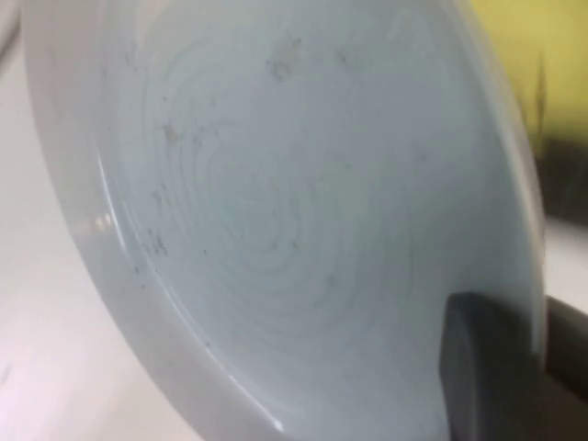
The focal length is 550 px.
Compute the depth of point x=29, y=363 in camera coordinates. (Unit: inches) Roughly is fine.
Approximately 18 in.
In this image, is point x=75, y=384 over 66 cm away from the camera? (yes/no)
no
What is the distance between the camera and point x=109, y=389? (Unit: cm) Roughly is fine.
The depth is 43 cm.
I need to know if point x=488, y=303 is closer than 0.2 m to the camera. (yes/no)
yes
